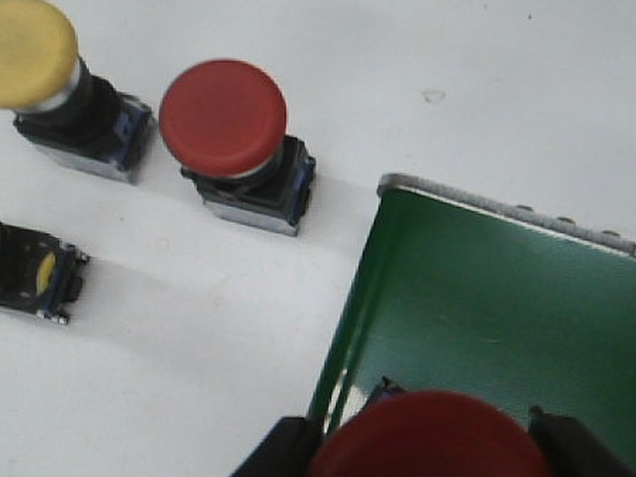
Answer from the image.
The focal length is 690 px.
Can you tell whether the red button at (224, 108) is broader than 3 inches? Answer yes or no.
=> no
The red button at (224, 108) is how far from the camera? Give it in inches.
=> Approximately 8.3 inches.
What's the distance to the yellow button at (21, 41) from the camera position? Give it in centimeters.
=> It's roughly 21.4 centimeters from the lens.
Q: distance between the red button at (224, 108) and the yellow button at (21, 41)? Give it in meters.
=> About 0.066 meters.
